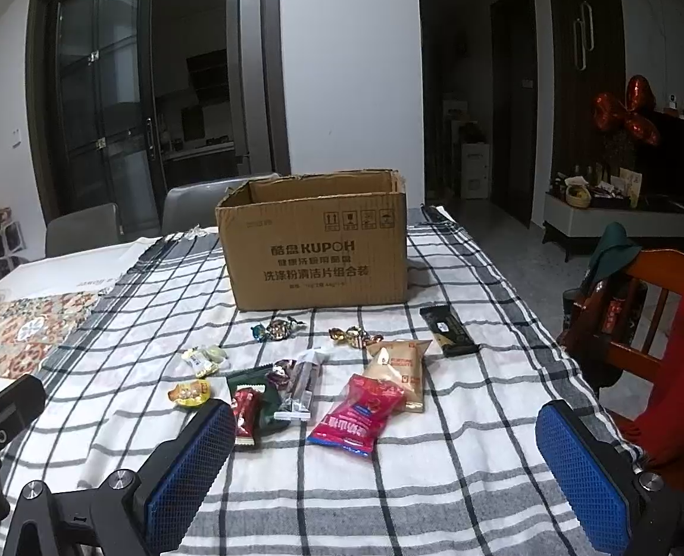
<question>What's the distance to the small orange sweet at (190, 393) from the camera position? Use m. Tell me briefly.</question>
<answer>I'd estimate 0.335 m.</answer>
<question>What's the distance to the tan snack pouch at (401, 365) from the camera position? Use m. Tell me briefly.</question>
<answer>I'd estimate 0.322 m.</answer>
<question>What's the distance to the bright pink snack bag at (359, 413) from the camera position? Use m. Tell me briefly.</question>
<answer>I'd estimate 0.287 m.</answer>
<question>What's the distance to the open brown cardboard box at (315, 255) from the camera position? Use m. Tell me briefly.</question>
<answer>I'd estimate 0.450 m.</answer>
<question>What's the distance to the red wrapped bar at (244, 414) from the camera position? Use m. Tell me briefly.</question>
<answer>I'd estimate 0.289 m.</answer>
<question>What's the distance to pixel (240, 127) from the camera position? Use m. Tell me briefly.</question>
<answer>I'd estimate 1.737 m.</answer>
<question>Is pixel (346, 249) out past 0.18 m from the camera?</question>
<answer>yes</answer>
